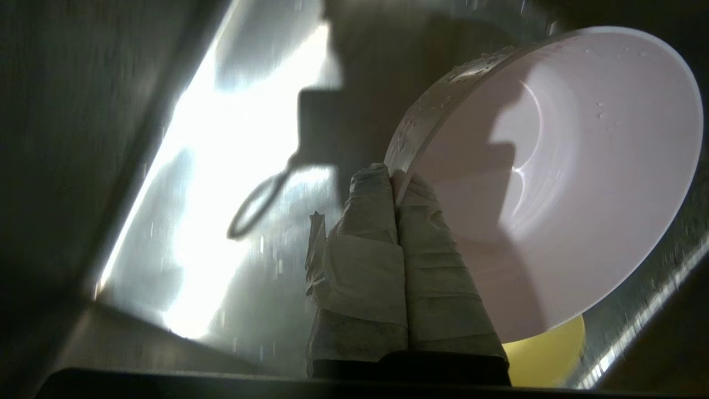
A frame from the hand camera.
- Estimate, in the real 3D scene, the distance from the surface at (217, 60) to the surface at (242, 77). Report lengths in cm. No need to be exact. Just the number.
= 2
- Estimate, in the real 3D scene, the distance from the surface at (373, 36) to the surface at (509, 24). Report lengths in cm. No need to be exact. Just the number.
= 10
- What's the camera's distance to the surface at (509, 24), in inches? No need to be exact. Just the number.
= 11
